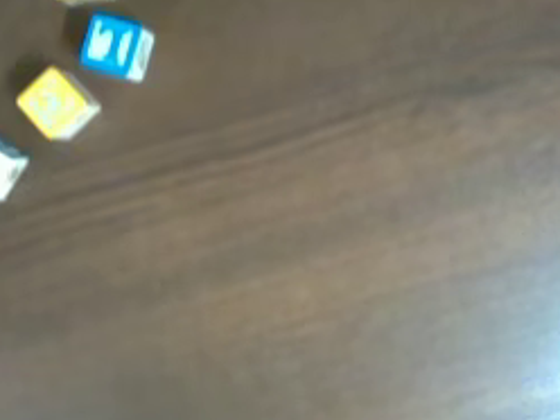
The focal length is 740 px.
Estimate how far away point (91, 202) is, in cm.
44.9
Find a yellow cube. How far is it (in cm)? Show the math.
Pixel: (57, 102)
Edge pixels: (33, 81), (80, 127)
Span in pixels = √((80 − 33)² + (127 − 81)²) = 66 px
Actual span ≈ 3.7 cm
Depth = focal length × actual span / span in pixels = 740 × 3.7 / 66 = 41.5 cm
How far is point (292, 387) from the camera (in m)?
0.440
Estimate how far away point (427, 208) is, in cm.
44.1
